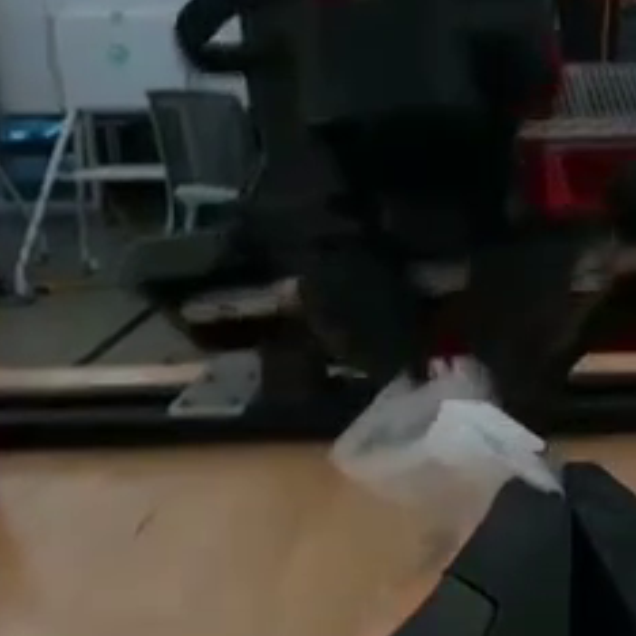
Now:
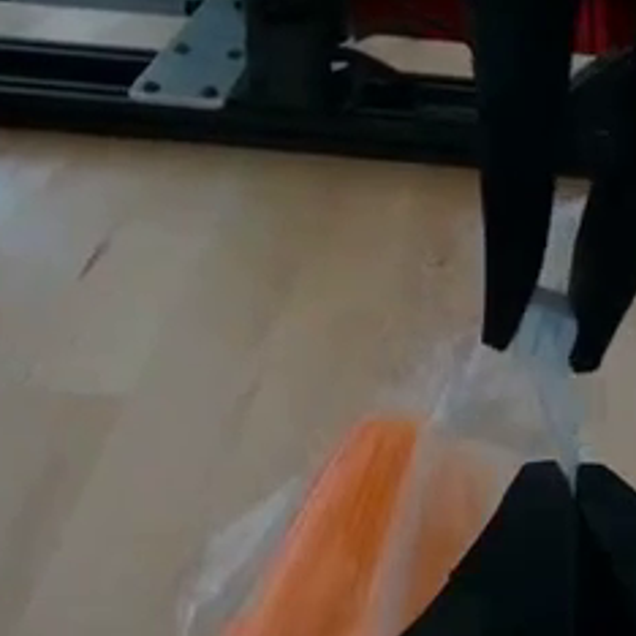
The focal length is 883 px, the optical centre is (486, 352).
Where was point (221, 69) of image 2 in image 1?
[241, 386]
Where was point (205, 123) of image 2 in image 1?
[226, 429]
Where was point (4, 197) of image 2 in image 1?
[68, 494]
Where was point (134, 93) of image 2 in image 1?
[172, 410]
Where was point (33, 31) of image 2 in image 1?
[93, 381]
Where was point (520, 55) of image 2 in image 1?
moved
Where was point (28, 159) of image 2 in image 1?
[86, 468]
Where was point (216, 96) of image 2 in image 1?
[238, 404]
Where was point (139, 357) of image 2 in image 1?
[182, 588]
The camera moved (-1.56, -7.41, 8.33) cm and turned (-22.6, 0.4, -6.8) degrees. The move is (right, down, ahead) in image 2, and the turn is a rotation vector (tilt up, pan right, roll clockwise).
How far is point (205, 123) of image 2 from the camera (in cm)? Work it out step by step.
Match in image 1: (226, 429)
Lens distortion: small
Corrected for the turn = (226, 429) rotated by (22.6, -0.4, 6.8) degrees = (219, 38)
Shift in y = 38 - 123 = -85 px
Pixels from centre = 38 - 352 = -314 px
Depth = (focal length * move down - pixels from centre * move ahead) / shift = (883 * (-7.41) - (-314) * 8.33) / (-85) = (-6543.03 - (-2615.62)) / (-85) = -3927.41 / (-85) = 46.2 cm
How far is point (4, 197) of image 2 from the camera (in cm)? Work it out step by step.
Match in image 1: (68, 494)
Lens distortion: small
Corrected for the turn = (68, 494) rotated by (22.6, -0.4, 6.8) degrees = (56, 88)
Shift in y = 88 - 197 = -109 px
Pixels from centre = 88 - 352 = -264 px
Depth = (focal length * move down - pixels from centre * move ahead) / shift = (883 * (-7.41) - (-264) * 8.33) / (-109) = (-6543.03 - (-2199.12)) / (-109) = -4343.91 / (-109) = 39.9 cm
